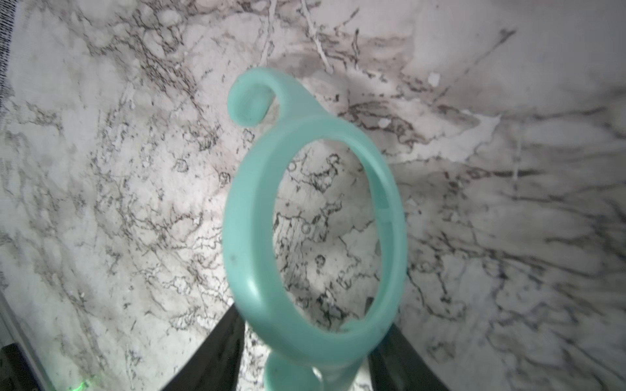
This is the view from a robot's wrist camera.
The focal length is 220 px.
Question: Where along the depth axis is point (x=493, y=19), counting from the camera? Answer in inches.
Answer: 3.1 in

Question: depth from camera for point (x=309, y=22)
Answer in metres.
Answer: 0.108 m

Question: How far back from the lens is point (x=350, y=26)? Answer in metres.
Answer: 0.100 m

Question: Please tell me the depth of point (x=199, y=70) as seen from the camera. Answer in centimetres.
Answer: 13.8 cm

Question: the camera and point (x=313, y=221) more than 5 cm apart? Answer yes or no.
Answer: yes

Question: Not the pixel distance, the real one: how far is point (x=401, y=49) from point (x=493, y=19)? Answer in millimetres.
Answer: 31 mm

